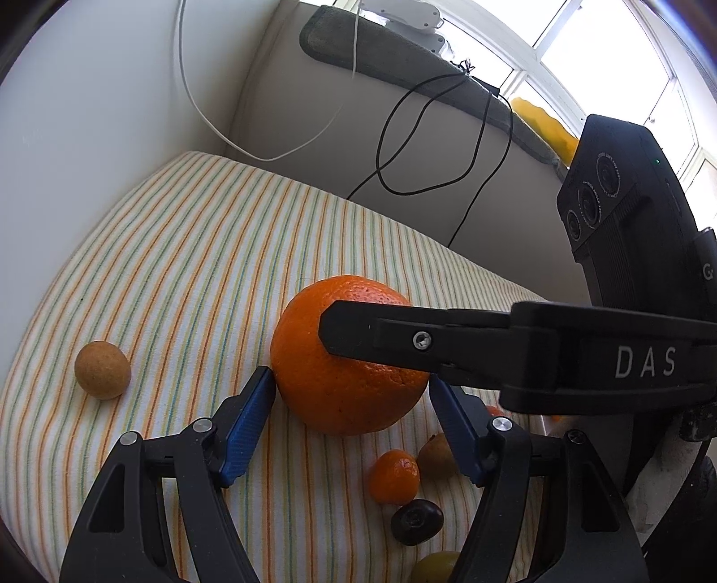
Prompt: If I'm looking through this camera, how far away is the striped cloth at (188, 251)? Measure in cm. Use a full sentence.
Response: In this image, the depth of the striped cloth at (188, 251) is roughly 14.5 centimeters.

Prompt: How much distance separates the camera from the dark plum at (417, 523)? Measure in cm. Use a full sentence.
Response: The distance from the camera to the dark plum at (417, 523) is 9.0 centimeters.

Prompt: How far away from the viewer does point (179, 336) sit? Measure in cm. Use a full sentence.
Response: In camera coordinates, point (179, 336) has a depth of 11.6 centimeters.

Prompt: Please report the distance between the lens and the mandarin at (395, 476). Measure in cm. Use a full sentence.
Response: The distance from the camera to the mandarin at (395, 476) is 10.3 centimeters.

Prompt: hey which is further back, the large orange at (347, 364) or point (279, 76)
Use a full sentence.
Response: Comparing the large orange at (347, 364) with point (279, 76), the object at greater depth is point (279, 76).

